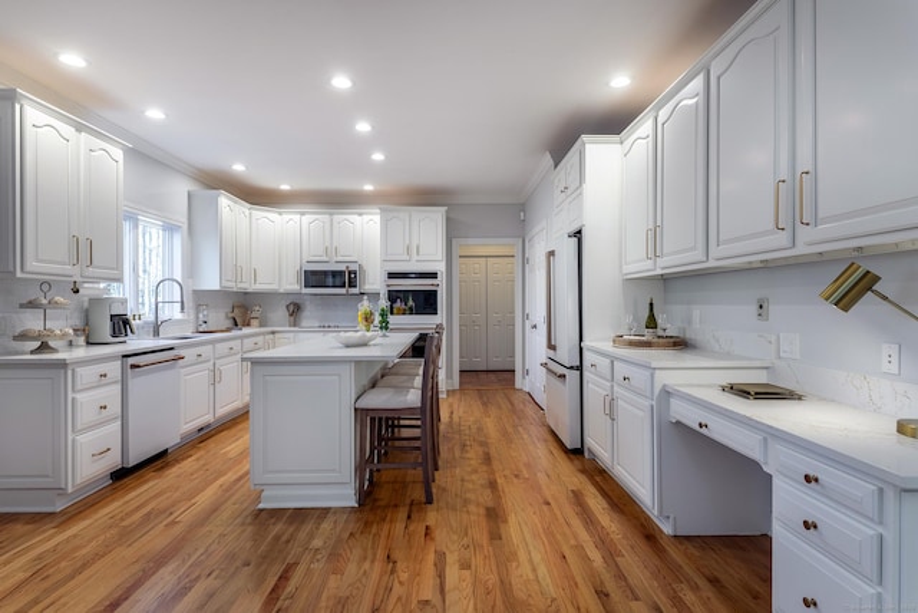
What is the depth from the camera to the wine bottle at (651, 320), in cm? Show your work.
Edges: (652, 299), (649, 337)
True size across the line of sight ≈ 26.7 cm
Size in pixels = √((652 - 649)² + (337 - 299)²) = 38 px
Focal length ≈ 450 px
Distance = focal length · true size / size in pixels = 450 · 26.7 / 38 = 316.2 cm
